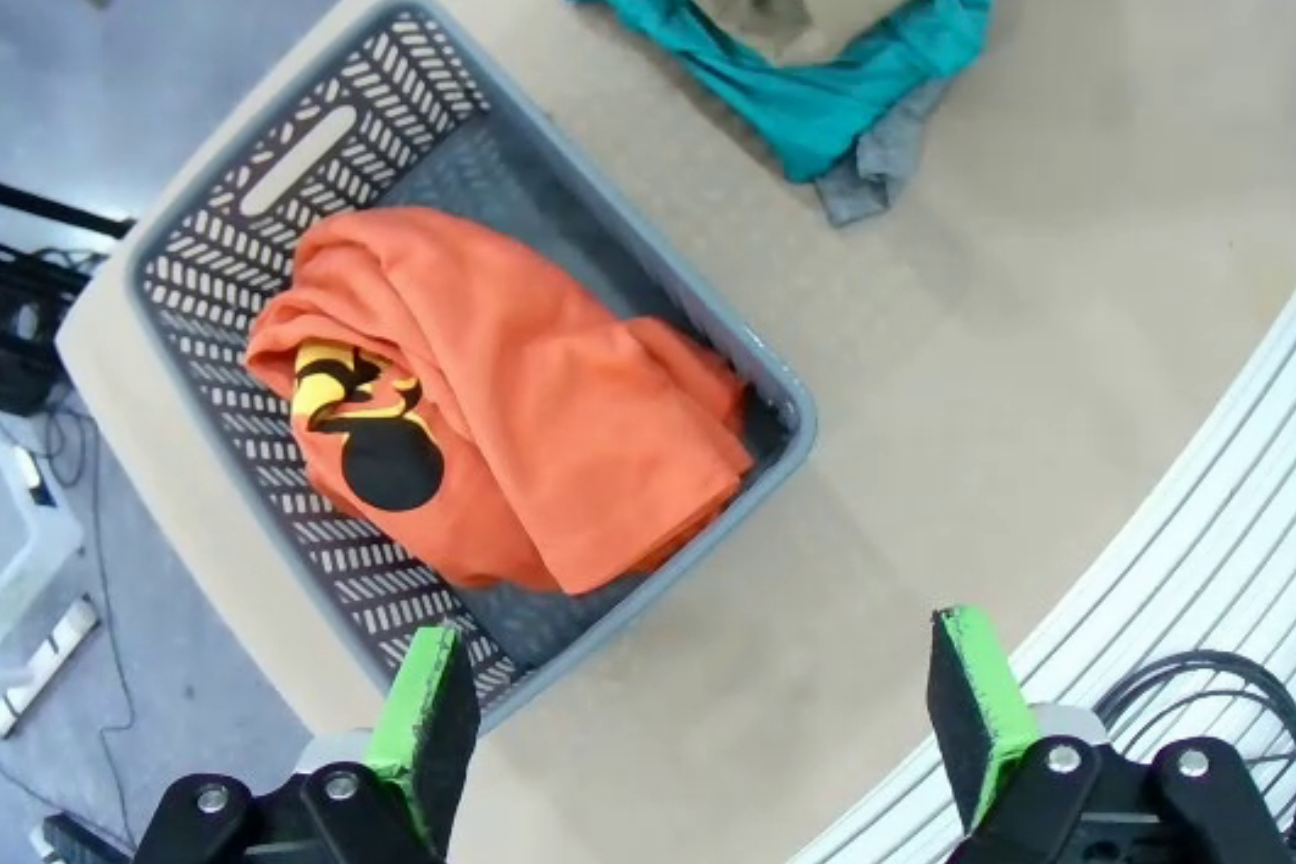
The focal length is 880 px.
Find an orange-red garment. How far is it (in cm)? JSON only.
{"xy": [523, 411], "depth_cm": 39.8}
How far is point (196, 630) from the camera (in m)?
1.435
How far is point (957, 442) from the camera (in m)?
0.462
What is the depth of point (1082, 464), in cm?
45.1
